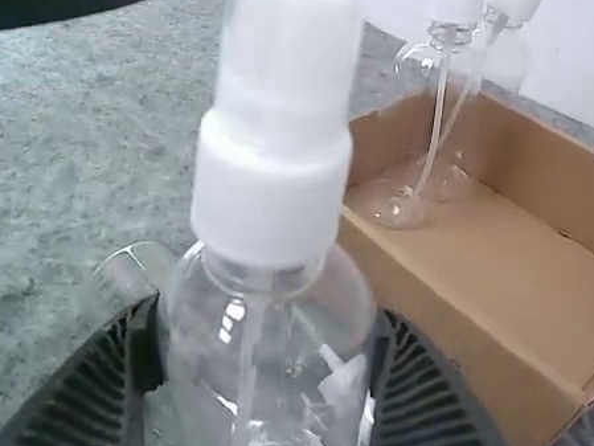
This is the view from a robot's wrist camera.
Question: Check whether the distance from the camera to the surface at (142,286) exceeds 50 cm. Answer yes or no.
Answer: no

Question: How far does the camera sit from the surface at (16,241), in cm? Round it.
Answer: 30

Question: Need depth of the surface at (380,204) from the camera. (Unit: cm) Round it.
Answer: 38

Question: Estimate the camera's range to the surface at (143,105). (Unit: cm) Round it.
Answer: 42

Question: Is the surface at (503,274) further away from the camera than the surface at (150,257)? Answer yes or no.
Answer: yes

Question: The surface at (352,340) is how far from the camera, in cm? Round it.
Answer: 11

Question: distance from the surface at (143,105) to the surface at (142,286), in cm? Round it.
Answer: 18

